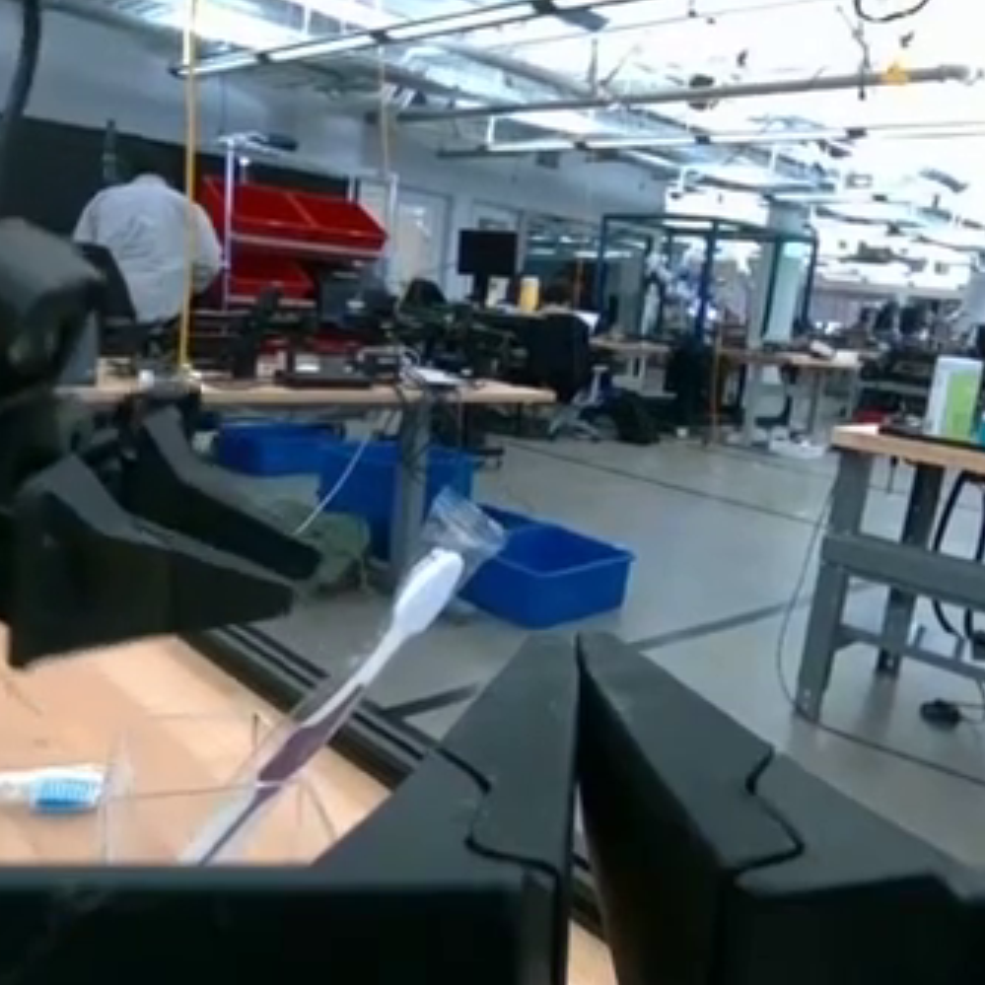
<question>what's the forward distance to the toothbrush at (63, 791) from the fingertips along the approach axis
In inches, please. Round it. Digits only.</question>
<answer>10</answer>
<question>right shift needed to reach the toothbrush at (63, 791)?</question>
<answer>no</answer>
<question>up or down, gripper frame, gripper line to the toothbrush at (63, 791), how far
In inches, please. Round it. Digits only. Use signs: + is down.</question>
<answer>9</answer>
